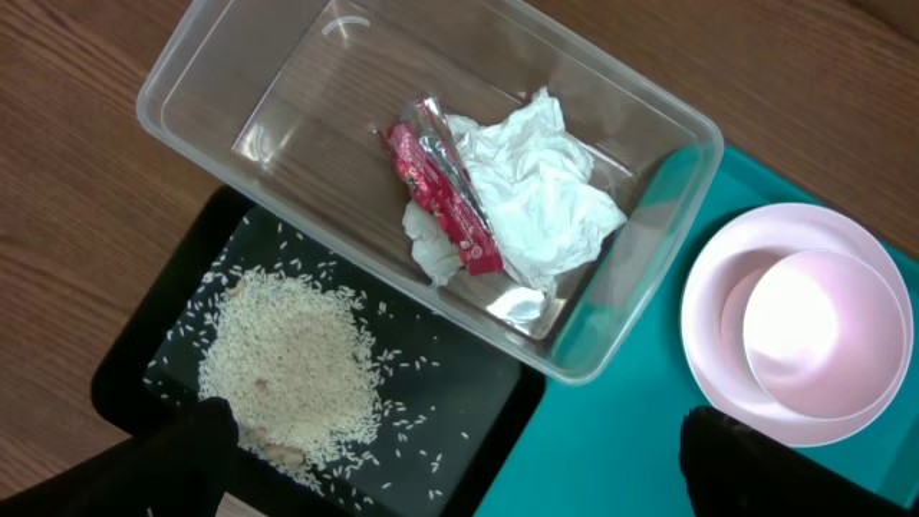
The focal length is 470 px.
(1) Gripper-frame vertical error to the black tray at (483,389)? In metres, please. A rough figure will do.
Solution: The up/down move of the end effector in its own frame that lines it up with the black tray at (483,389) is 0.18 m down.
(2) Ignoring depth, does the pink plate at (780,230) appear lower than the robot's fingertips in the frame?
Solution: No.
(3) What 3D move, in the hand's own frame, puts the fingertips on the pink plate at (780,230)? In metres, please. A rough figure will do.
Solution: The hand-frame displacement from the fingertips to the pink plate at (780,230) is 0.26 m right, 0.07 m down and 0.27 m forward.
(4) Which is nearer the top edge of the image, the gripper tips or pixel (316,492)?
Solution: The gripper tips are closer to the top edge than pixel (316,492).
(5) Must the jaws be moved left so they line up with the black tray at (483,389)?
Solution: no
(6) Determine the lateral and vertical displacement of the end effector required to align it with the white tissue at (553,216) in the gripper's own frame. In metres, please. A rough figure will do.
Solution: The gripper should go 0.07 m right and 0.05 m down.
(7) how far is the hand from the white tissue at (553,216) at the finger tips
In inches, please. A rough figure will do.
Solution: Close to 11 in.
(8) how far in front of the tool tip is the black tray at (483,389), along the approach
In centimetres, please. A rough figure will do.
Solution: Something like 21 cm.
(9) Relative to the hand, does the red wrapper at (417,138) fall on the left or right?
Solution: It's left for the red wrapper at (417,138).
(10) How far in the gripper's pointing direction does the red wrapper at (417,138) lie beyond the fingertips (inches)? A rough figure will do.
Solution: 10 in in the pointing direction.
